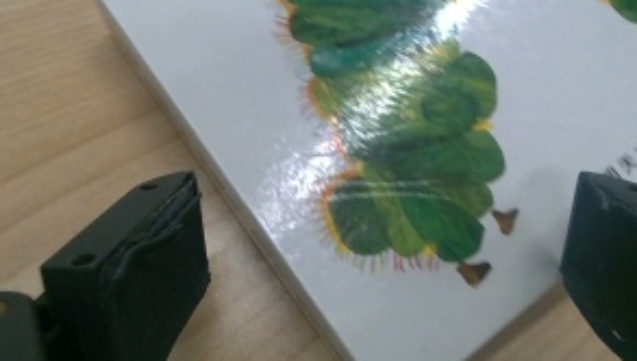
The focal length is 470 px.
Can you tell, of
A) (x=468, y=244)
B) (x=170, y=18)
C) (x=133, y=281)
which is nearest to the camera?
(x=133, y=281)

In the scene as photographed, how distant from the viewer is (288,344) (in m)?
0.11

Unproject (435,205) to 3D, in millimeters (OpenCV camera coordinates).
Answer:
(25, 5, 100)

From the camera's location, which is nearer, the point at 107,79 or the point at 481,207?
the point at 481,207

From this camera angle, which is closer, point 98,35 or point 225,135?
point 225,135

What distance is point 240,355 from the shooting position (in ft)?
0.35

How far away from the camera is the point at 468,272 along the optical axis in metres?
0.10

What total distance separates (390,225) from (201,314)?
4.9 cm

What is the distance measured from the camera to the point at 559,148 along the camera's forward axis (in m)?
0.10

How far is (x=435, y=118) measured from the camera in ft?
0.35

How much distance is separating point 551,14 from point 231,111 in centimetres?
8.3

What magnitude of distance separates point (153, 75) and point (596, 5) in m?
0.11

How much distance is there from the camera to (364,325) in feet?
0.32

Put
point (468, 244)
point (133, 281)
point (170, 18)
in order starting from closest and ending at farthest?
point (133, 281) → point (468, 244) → point (170, 18)

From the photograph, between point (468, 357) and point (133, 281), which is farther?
point (468, 357)

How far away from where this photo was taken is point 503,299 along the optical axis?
0.316 ft

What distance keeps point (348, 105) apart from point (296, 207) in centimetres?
2.6

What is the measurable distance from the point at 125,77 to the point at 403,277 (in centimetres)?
9.5

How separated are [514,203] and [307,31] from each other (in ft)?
0.20

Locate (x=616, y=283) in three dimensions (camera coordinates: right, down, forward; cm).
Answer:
(5.3, 1.8, 7.8)

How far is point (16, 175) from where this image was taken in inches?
4.78

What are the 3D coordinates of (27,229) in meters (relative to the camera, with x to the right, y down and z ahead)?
(-0.068, 0.012, 0.116)

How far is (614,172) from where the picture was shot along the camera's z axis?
102 millimetres
